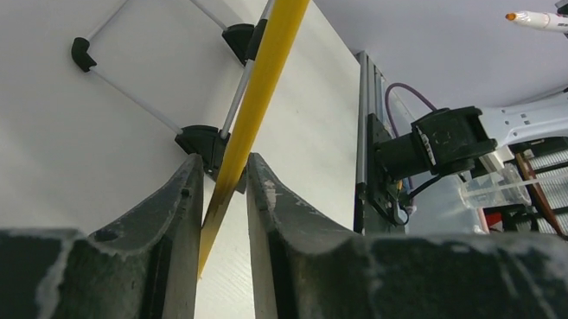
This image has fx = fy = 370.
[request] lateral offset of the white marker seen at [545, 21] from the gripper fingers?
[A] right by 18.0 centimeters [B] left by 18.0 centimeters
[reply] [A] right by 18.0 centimeters
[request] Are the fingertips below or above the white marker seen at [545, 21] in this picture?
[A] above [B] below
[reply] [B] below
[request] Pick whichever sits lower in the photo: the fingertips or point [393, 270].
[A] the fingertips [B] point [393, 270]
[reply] [B] point [393, 270]
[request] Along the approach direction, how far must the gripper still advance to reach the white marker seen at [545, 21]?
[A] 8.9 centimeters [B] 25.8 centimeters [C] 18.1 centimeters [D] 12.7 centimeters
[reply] [A] 8.9 centimeters
